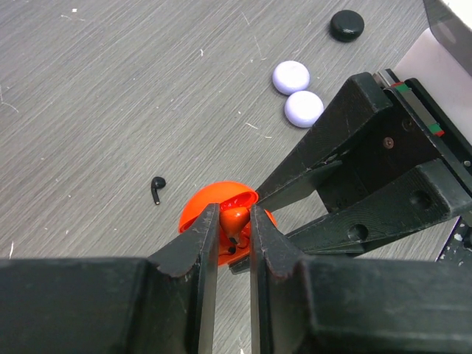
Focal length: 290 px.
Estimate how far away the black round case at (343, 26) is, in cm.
42.2
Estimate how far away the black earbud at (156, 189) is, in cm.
32.6
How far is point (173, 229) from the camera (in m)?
0.325
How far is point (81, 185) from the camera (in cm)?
34.0
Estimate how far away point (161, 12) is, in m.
0.433
